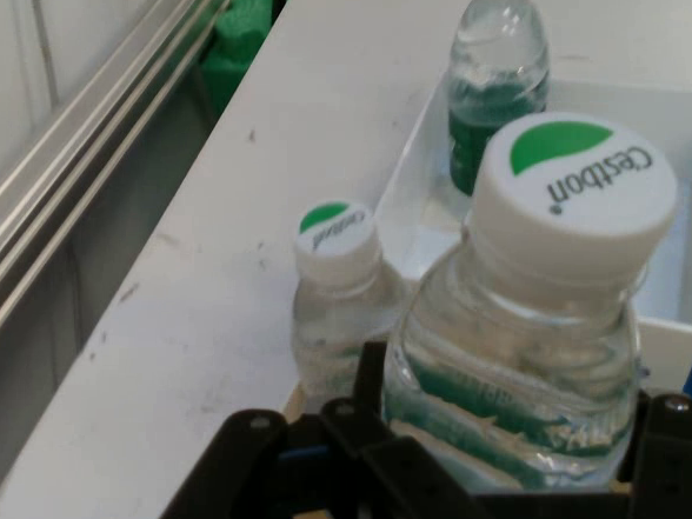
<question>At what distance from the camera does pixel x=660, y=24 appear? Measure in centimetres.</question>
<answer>Around 64.1 centimetres</answer>
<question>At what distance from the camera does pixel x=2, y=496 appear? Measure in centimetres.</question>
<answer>Around 42.2 centimetres</answer>
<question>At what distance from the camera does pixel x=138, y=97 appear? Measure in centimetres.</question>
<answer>Around 73.9 centimetres</answer>
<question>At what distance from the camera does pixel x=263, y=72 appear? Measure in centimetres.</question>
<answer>Around 68.0 centimetres</answer>
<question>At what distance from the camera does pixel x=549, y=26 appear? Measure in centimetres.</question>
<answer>Around 66.4 centimetres</answer>
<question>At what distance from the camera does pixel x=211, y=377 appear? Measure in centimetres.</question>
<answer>Around 45.6 centimetres</answer>
